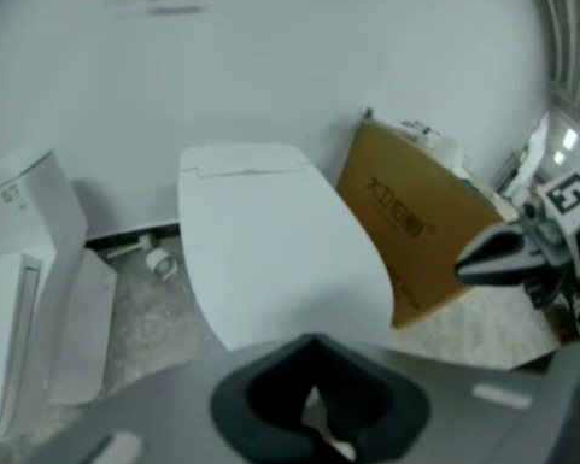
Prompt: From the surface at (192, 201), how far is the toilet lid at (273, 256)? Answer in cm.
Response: 21.6

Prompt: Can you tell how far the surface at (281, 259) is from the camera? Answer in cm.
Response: 31.1

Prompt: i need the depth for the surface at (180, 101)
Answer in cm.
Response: 50.8

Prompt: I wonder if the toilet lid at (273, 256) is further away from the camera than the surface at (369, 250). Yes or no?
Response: No.

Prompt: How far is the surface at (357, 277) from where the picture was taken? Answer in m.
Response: 0.312

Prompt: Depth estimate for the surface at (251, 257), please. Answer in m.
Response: 0.303

